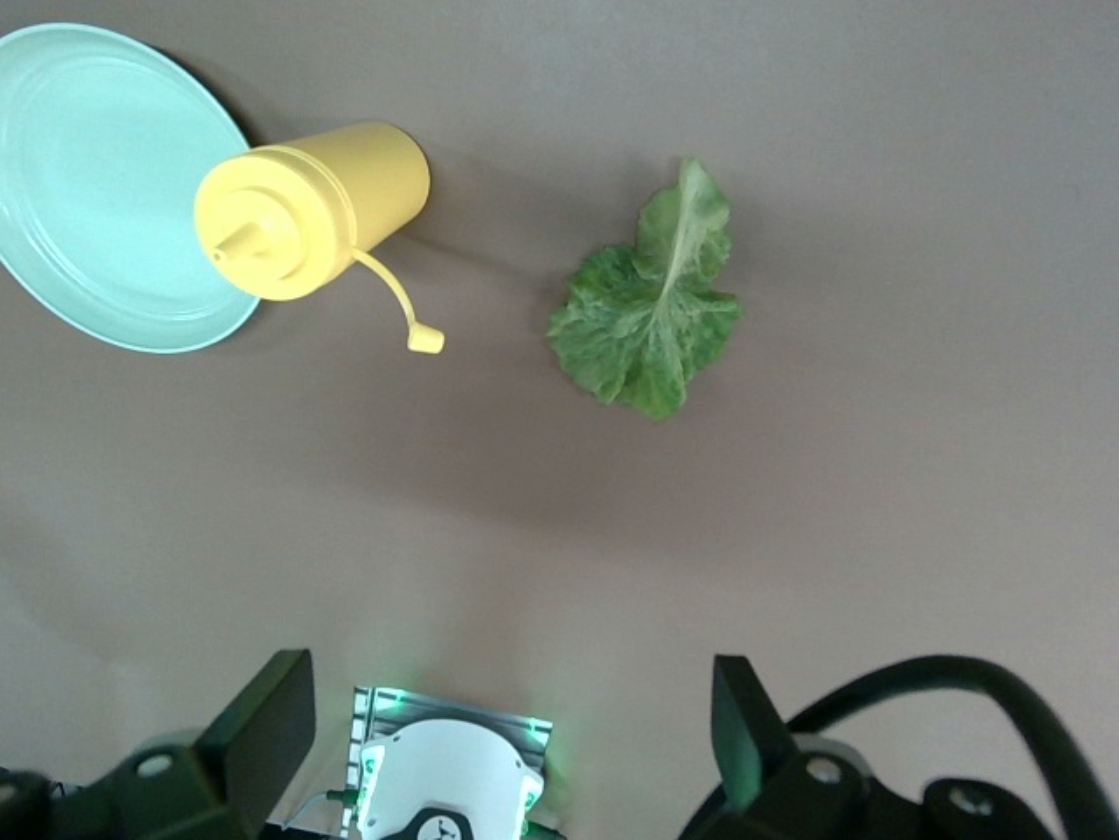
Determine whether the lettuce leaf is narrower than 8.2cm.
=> no
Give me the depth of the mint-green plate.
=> 42.5cm
